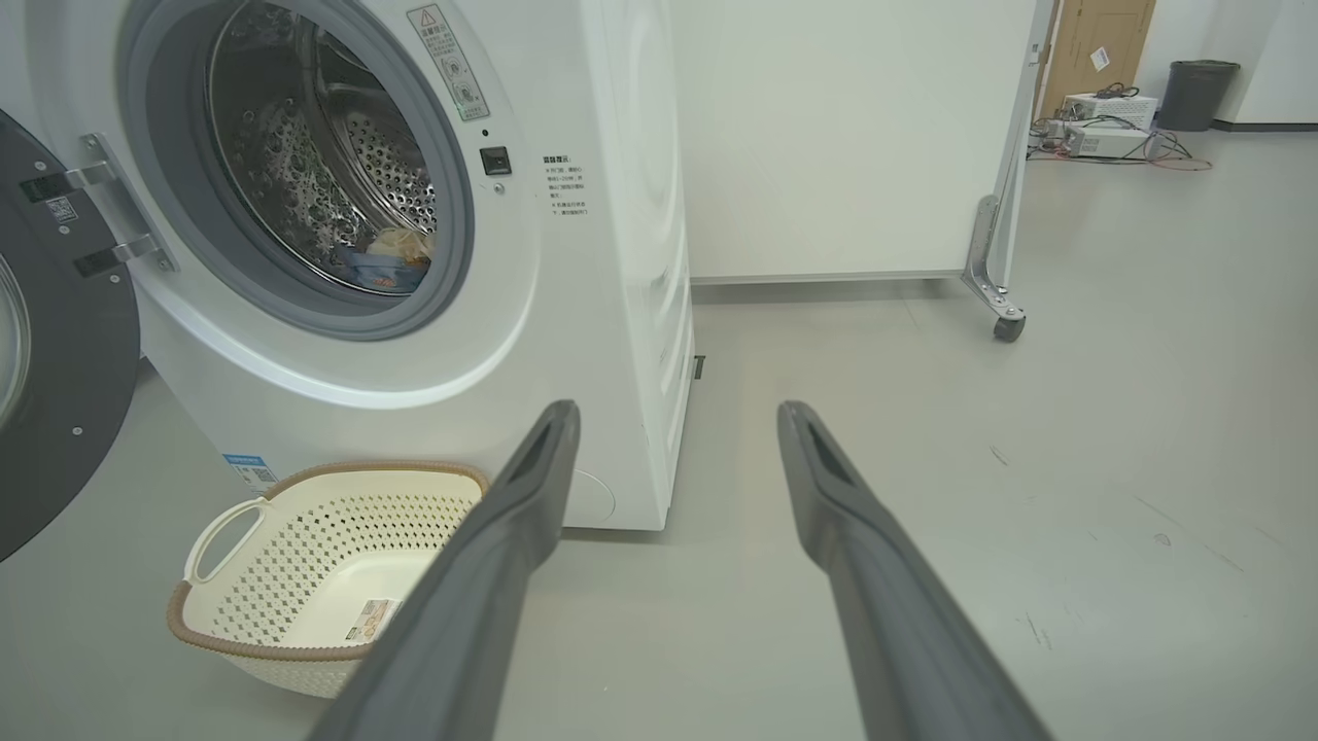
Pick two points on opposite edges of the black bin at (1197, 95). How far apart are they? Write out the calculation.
Actual size ~ 27.2 cm
Edges: (1189, 131), (1206, 60)
Size in pixels = sqrt((1206 - 1189)**2 + (131 - 60)**2) = 73 px
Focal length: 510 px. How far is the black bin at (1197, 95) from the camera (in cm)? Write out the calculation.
Distance = focal length * actual size / size in pixels = 510 * 27.2 / 73 = 190.0 cm
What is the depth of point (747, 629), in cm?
56.0
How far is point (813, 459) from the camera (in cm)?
10.6
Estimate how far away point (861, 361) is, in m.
0.96
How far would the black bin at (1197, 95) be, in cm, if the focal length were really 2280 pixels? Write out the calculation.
Distance = focal length * actual size / size in pixels = 2280 * 27.2 / 73 = 849.5 cm
